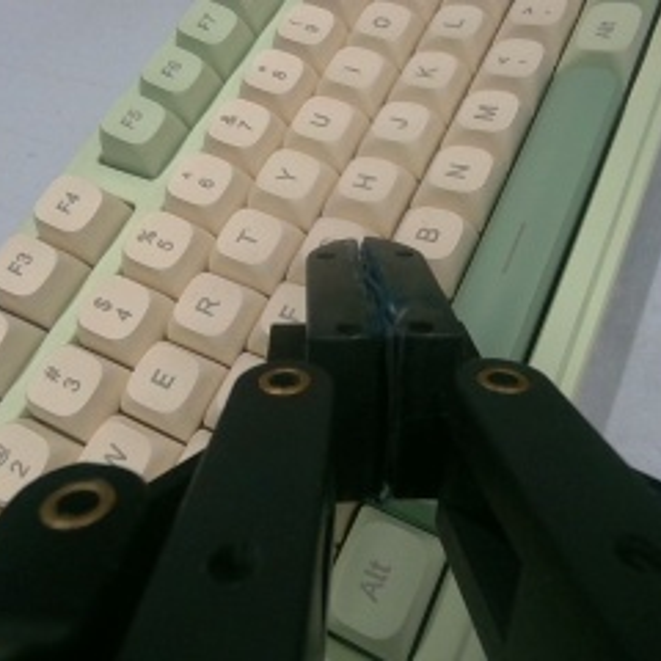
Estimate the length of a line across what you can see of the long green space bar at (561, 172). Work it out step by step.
Actual size: about 1.8 cm
Opposite edges: (519, 157), (594, 185)
Size in pixels = sqrt((594 - 519)^2 + (185 - 157)^2) = 80 px
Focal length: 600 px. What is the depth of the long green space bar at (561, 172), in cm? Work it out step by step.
Depth = focal length * actual size / size in pixels = 600 * 1.8 / 80 = 13.5 cm
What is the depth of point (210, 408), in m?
0.124
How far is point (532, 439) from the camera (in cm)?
6.3
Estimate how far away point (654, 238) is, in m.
0.151
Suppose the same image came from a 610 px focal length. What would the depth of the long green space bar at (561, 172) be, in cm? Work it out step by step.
Depth = focal length * actual size / size in pixels = 610 * 1.8 / 80 = 13.7 cm
